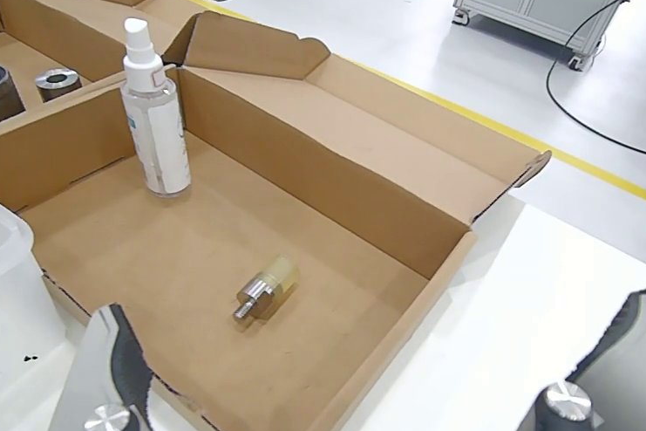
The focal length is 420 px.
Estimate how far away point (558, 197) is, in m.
1.614
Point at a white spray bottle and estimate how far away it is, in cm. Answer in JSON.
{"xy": [151, 104], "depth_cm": 31.5}
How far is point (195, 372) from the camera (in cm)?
28.3
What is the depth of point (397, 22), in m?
2.577
